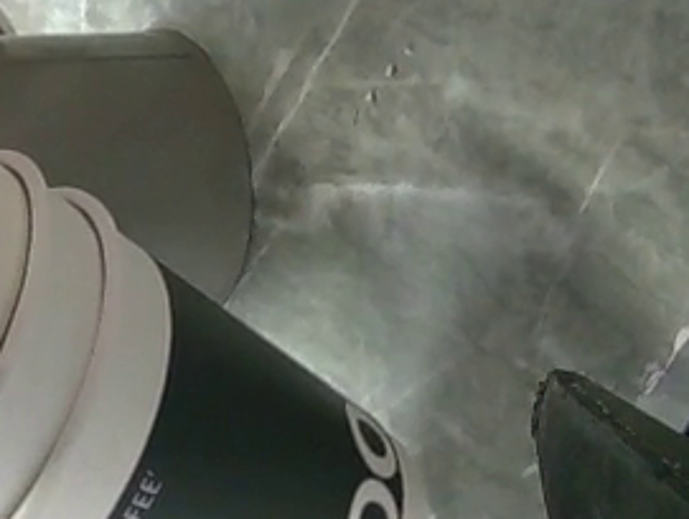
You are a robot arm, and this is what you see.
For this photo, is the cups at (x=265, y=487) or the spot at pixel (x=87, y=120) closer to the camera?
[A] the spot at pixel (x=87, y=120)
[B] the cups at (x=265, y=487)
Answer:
B
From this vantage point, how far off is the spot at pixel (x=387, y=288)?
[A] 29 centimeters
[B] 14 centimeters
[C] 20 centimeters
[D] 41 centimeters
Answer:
A
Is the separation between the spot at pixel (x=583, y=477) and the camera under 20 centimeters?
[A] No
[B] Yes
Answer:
B
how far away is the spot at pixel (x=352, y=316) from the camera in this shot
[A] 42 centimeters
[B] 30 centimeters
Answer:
B
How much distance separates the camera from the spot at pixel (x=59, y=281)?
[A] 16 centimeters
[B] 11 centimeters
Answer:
A
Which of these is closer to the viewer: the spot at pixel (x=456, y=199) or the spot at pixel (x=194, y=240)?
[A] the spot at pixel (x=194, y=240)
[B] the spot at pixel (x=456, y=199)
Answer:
B
